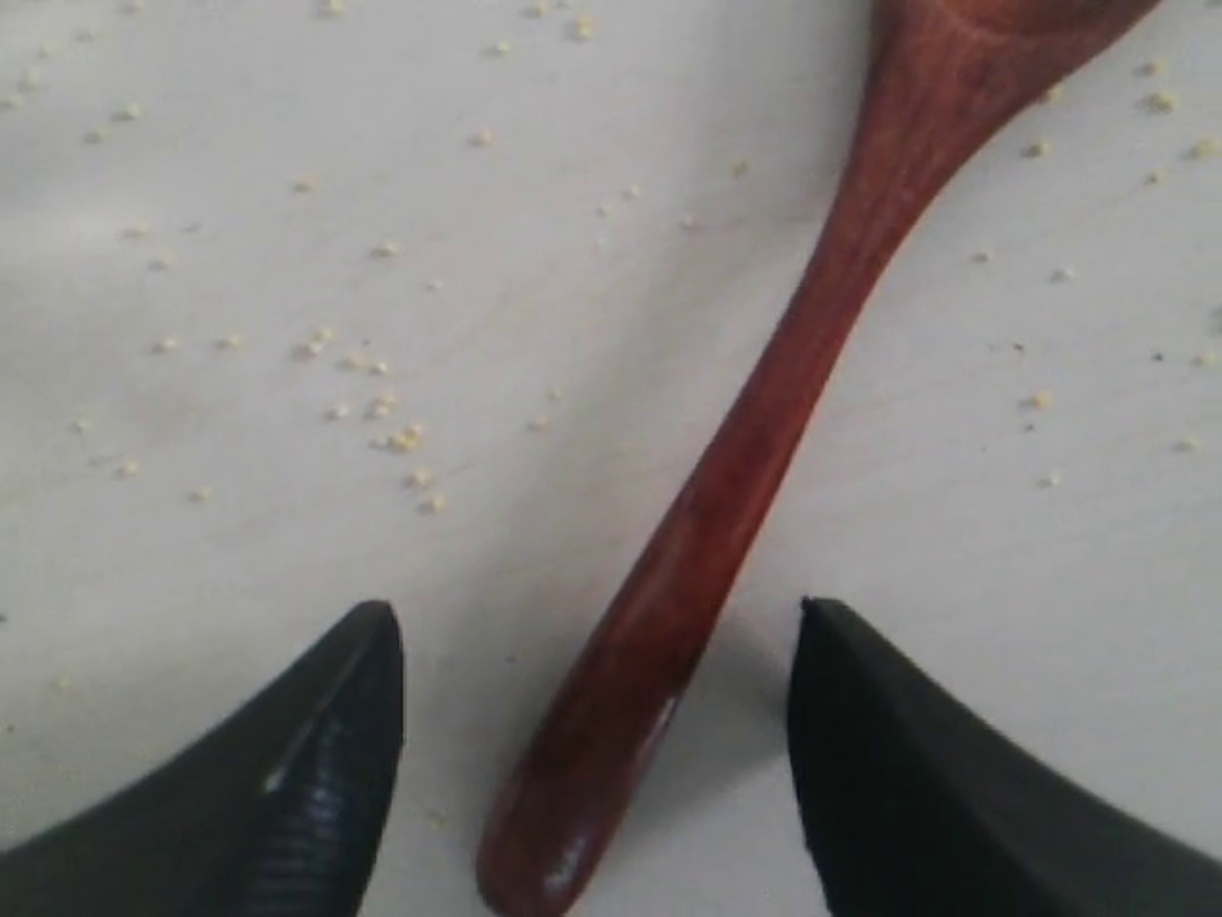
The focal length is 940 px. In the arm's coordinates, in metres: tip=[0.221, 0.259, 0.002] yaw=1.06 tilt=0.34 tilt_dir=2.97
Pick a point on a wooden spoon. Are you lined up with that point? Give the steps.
Wooden spoon: at (957, 67)
Going straight down, the gripper lands at: (602, 667)
Gap right in the picture ≈ 0.042 m
Gap up in the picture ≈ 0.075 m
Picture right, in the arm's axes = (cos(yaw), sin(yaw)) = (cos(1.06), sin(1.06)) = (0.489, 0.872)
Picture up, in the arm's axes = (-sin(yaw), cos(yaw)) = (-0.872, 0.489)
Move = gap right × picture right + gap up × picture up = 0.042 × (0.489, 0.872) + 0.075 × (-0.872, 0.489) = (-0.045, 0.073) m
Goal = tip + move = (0.221, 0.259) + (-0.045, 0.073) = (0.176, 0.332) m
Length of the move = √((-0.045)² + 0.073²) = 0.086 m
Lined up (within 0.02 m)? 0.086 ≥ 0.02, so no
